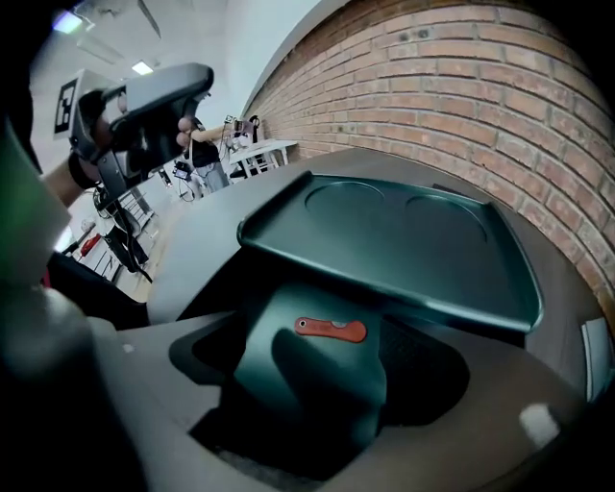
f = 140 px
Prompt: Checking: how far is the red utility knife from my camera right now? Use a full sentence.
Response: In this image, the depth of the red utility knife is roughly 11.1 cm.

